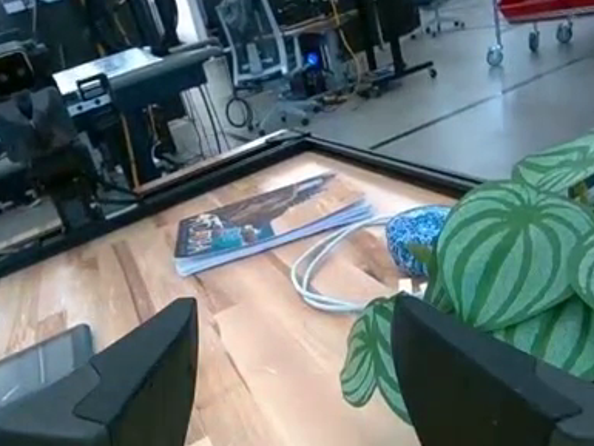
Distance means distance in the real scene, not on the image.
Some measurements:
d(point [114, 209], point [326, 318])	18.7 in
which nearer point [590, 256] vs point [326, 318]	Point [590, 256]
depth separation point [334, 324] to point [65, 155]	10.7 in
